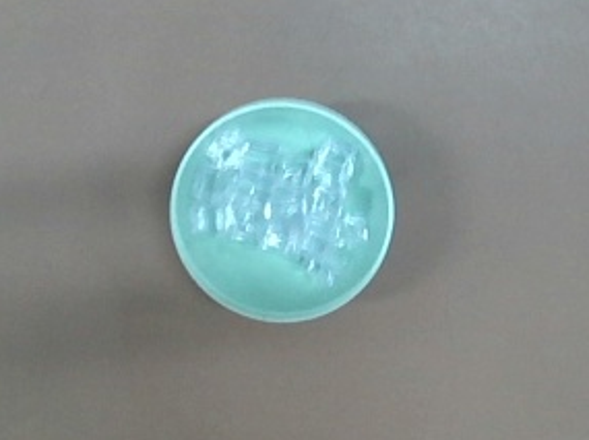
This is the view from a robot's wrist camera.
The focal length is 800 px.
At which pixel can you see the bowl, and how far away, in m?

<199, 257>, 0.50 metres

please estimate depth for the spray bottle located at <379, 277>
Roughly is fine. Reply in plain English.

No spray bottle in view, so I can't say.

